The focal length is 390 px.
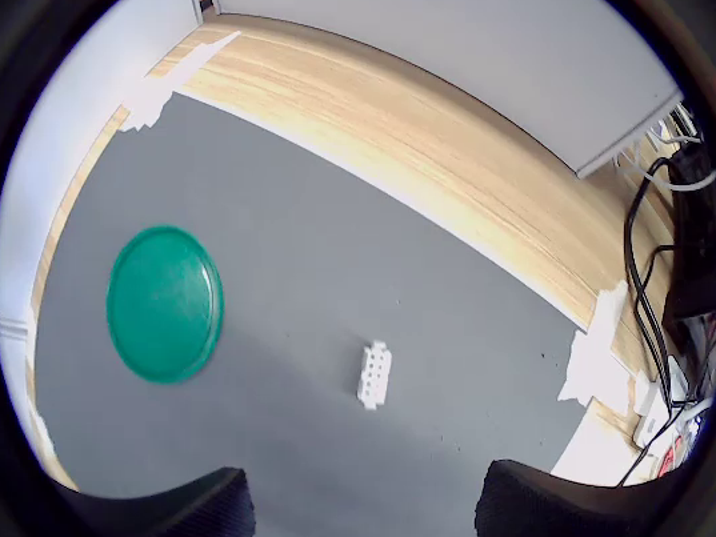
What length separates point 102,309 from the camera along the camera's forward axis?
0.178m

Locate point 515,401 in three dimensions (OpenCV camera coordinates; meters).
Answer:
(0.086, 0.073, 0.178)

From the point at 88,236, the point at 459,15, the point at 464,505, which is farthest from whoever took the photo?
the point at 88,236

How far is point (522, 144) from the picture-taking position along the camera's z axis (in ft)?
0.689

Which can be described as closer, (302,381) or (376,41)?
(302,381)

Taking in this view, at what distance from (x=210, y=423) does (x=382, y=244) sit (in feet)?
0.437

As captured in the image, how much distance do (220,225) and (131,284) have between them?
0.223 feet

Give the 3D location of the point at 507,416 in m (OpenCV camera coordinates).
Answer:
(0.082, 0.081, 0.177)

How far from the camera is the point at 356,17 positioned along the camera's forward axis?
19.1 centimetres

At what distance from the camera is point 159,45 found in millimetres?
198

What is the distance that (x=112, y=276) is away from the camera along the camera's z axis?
0.581 ft

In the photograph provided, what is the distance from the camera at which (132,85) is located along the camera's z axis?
20.7cm

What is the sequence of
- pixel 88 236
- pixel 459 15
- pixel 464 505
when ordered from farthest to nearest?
pixel 88 236, pixel 464 505, pixel 459 15

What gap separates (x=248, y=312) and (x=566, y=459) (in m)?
0.216

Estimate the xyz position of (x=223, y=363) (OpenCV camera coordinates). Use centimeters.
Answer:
(-6.9, 4.8, 17.7)

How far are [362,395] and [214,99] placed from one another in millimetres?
204

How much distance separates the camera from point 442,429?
175 millimetres

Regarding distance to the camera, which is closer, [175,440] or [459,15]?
[459,15]

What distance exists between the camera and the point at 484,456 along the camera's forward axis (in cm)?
17.2

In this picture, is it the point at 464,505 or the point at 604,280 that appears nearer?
the point at 464,505

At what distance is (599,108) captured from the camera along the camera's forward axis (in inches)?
5.36

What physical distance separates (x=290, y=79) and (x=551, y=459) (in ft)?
0.977

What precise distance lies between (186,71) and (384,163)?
18.0cm
